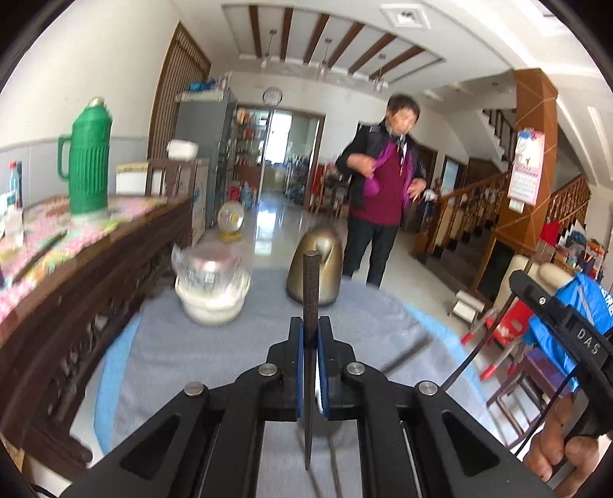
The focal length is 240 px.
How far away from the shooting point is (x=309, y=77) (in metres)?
3.406

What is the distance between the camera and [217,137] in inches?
92.73

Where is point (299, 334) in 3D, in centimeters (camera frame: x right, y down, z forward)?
(-0.3, 3.3, 10.7)

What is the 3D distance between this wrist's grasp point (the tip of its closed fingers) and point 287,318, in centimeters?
47.1

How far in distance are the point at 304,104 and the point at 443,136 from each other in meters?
3.314

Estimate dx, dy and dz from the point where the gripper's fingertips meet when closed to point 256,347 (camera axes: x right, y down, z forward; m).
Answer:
(-0.107, 0.146, 0.346)

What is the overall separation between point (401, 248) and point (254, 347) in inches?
137.66

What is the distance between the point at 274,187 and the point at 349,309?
4.578 meters

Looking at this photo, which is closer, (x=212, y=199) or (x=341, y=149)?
(x=212, y=199)

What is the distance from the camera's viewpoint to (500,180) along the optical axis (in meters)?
2.693

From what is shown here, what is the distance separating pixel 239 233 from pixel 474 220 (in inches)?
134.54

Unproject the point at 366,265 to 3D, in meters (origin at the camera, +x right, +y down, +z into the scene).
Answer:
(0.692, 0.024, 2.653)

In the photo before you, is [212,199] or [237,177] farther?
[237,177]

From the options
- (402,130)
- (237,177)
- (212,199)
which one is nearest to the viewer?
(402,130)

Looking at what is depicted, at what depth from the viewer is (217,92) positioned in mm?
2098

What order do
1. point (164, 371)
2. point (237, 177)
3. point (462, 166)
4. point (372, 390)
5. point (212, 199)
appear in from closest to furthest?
point (372, 390) → point (164, 371) → point (212, 199) → point (237, 177) → point (462, 166)

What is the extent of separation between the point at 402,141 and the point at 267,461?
1428 millimetres

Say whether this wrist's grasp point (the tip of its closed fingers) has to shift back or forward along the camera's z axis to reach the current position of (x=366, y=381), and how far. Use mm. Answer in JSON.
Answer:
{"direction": "back", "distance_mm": 59}

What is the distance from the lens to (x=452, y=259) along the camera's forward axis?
8.930 ft

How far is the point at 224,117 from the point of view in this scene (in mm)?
2281

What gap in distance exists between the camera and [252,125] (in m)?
3.915

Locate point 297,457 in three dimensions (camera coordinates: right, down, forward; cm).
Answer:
(-1.4, 29.1, 26.4)

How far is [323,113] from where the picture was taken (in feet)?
12.840

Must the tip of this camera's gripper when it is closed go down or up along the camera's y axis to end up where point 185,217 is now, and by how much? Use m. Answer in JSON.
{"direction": "up", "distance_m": 0.211}

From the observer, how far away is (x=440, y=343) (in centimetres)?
54.1

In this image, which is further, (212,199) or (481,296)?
(212,199)

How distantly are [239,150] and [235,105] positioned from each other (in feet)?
4.649
